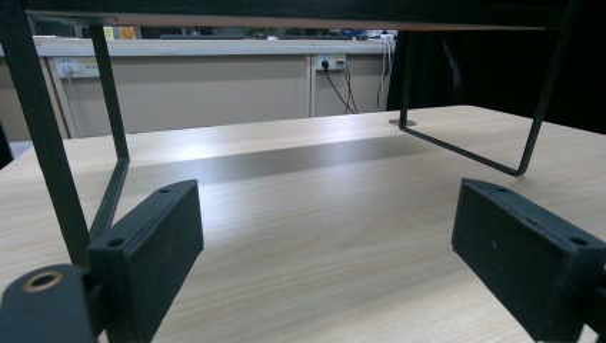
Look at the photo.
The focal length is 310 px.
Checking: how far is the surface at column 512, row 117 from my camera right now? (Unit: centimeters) 48.8 cm.
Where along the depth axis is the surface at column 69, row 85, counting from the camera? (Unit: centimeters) 112.5 cm.
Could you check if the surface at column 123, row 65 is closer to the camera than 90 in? Yes.
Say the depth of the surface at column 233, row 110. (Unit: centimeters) 137.7 cm.
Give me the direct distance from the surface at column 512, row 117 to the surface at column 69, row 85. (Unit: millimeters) 1365 mm.
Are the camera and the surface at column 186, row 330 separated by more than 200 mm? No.
